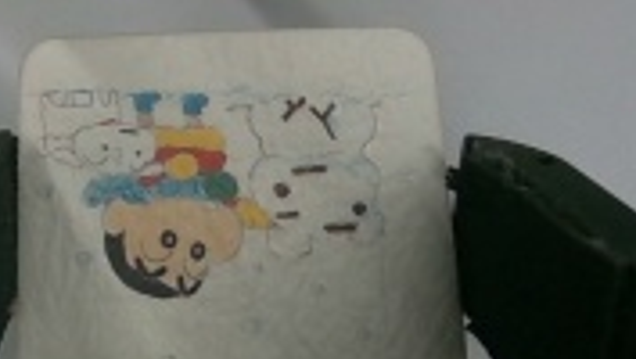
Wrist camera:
How far is the small cartoon card at (235, 249) from where the picture was taken? Answer in cm. Answer in JSON. Answer: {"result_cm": 9.0}
distance camera point (278, 324)
Answer in cm. Answer in JSON. Answer: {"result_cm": 9.0}
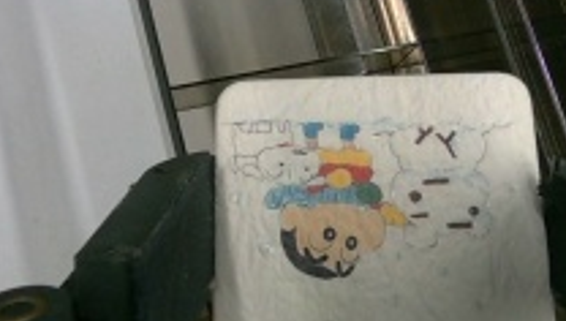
How far is point (542, 254) from where the picture was taken? Answer in cm. Answer in JSON. Answer: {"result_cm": 8.8}
distance camera the coaster at (393, 292)
Answer in cm. Answer in JSON. Answer: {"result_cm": 8.9}
